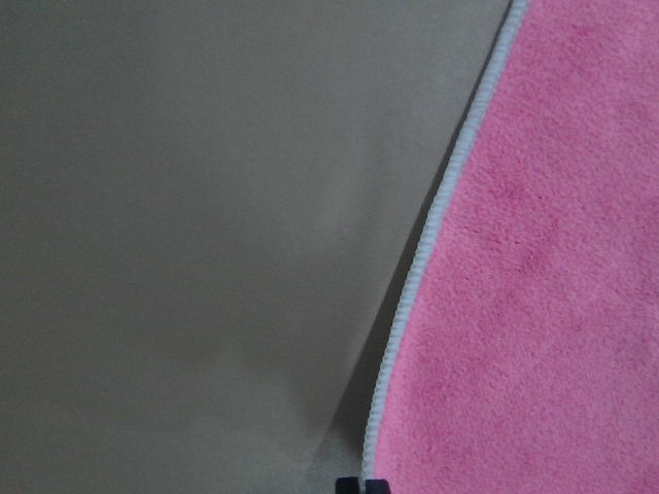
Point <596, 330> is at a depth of 7 inches.
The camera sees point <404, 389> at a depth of 7 inches.
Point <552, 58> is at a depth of 7 inches.
